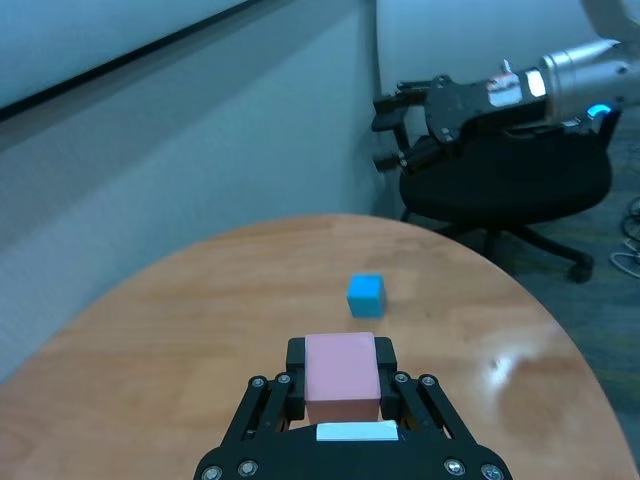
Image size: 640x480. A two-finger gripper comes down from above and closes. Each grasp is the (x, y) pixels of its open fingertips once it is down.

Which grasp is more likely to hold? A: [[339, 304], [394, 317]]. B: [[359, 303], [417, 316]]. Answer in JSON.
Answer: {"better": "A", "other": "finger_hits_object"}

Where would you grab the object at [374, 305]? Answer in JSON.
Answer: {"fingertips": [[343, 302], [396, 302]]}

